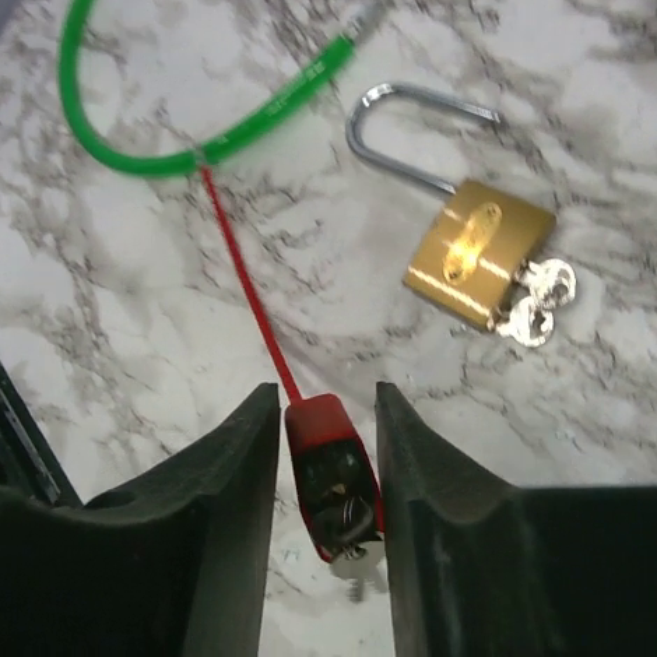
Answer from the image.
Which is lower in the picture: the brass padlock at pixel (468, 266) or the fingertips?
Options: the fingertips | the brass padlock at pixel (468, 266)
the fingertips

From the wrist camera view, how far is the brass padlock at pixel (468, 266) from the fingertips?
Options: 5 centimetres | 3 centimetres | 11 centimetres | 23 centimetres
11 centimetres

